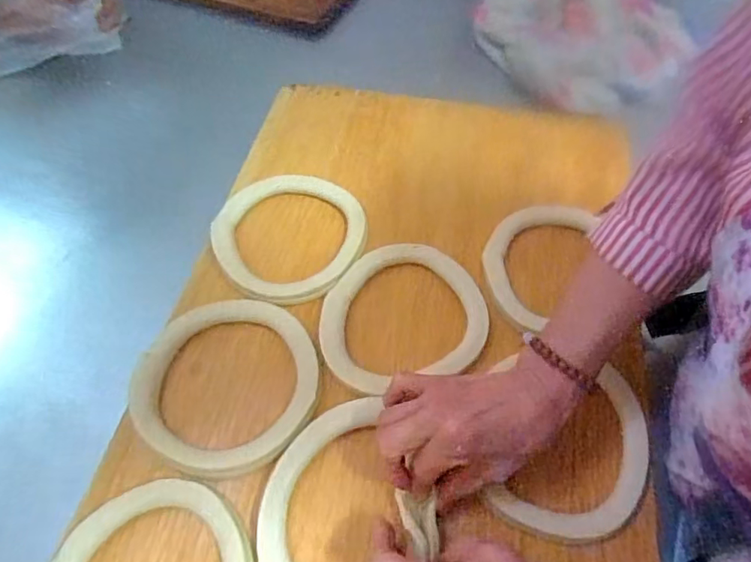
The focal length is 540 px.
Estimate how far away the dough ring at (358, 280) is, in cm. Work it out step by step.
Edge pixels: (318, 319), (489, 319)
Physical size ≈ 15.2 cm
Size in pixels = 489 - 318 = 171 px
Depth = focal length · physical size / size in pixels = 540 · 15.2 / 171 = 48.0 cm
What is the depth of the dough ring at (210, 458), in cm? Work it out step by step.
Edge pixels: (128, 387), (319, 387)
Physical size ≈ 15.7 cm
Size in pixels = 319 - 128 = 191 px
Depth = focal length · physical size / size in pixels = 540 · 15.7 / 191 = 44.4 cm
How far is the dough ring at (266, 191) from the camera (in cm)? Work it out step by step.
Edge pixels: (210, 239), (366, 239)
Physical size ≈ 15.3 cm
Size in pixels = 366 - 210 = 156 px
Depth = focal length · physical size / size in pixels = 540 · 15.3 / 156 = 53.0 cm
